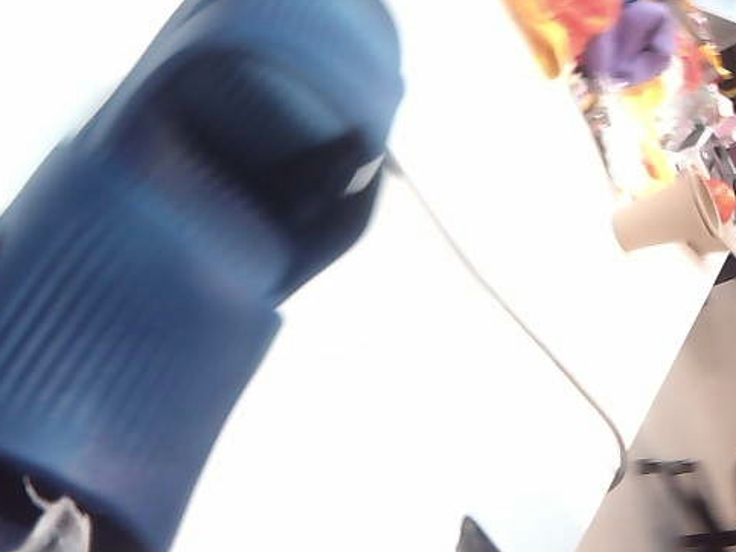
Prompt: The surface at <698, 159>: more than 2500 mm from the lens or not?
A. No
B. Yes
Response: A.

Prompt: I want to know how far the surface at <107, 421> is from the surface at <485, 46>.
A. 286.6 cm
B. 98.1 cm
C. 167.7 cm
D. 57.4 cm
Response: D.

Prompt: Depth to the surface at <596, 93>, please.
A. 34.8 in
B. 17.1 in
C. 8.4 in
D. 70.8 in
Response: A.

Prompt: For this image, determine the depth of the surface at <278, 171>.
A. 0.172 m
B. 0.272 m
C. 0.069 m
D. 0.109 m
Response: B.

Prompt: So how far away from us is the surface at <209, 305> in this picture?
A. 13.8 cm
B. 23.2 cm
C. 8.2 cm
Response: B.

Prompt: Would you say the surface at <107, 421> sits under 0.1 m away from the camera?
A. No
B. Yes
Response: A.

